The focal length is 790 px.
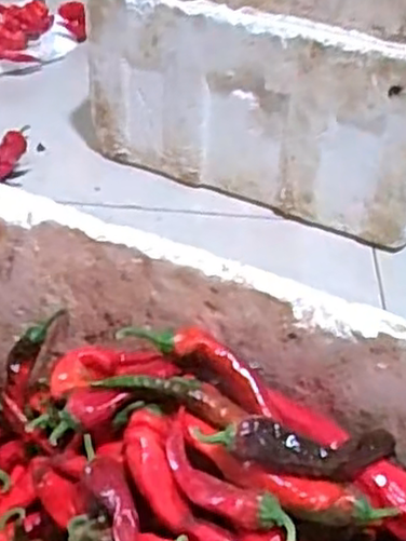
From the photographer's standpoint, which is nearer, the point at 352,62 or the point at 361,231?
the point at 352,62

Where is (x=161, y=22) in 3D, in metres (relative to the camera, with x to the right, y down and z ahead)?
(-0.048, -0.286, 0.907)

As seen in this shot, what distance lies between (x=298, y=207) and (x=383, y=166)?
0.124 meters

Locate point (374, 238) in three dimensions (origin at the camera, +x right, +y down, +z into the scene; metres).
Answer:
(0.209, -0.040, 0.971)

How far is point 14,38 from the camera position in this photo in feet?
3.953

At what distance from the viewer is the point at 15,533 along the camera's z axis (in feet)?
1.925

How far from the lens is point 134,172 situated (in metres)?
1.055

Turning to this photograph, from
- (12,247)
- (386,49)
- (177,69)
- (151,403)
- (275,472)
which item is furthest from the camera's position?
(177,69)

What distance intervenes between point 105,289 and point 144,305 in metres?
0.032

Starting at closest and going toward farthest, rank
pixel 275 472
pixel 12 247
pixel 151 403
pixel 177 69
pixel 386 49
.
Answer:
pixel 275 472 < pixel 151 403 < pixel 12 247 < pixel 386 49 < pixel 177 69

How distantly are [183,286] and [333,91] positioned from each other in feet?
1.369

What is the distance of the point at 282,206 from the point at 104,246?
18.62 inches

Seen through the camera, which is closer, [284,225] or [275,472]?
[275,472]

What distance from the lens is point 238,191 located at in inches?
40.17

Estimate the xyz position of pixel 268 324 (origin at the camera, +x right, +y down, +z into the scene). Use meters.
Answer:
(0.045, 0.037, 0.543)

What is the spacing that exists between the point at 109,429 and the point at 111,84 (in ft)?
1.831

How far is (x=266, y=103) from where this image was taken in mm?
928

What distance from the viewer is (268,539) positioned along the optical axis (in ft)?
1.524

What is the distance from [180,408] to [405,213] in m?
0.510

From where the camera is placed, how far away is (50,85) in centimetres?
119.8

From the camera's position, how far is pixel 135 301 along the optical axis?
0.581 metres

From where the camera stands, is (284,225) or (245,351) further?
(284,225)

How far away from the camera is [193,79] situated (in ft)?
3.098
